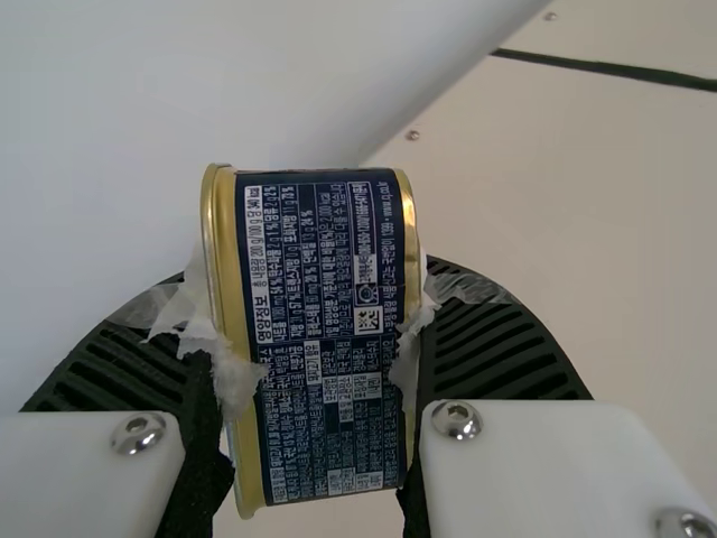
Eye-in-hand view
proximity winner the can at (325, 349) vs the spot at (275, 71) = The can at (325, 349)
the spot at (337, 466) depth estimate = 4.3in
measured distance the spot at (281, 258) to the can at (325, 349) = 0.9in
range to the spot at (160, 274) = 15.0in
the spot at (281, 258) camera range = 3.8in
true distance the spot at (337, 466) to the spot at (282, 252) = 2.2in
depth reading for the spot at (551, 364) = 3.4in
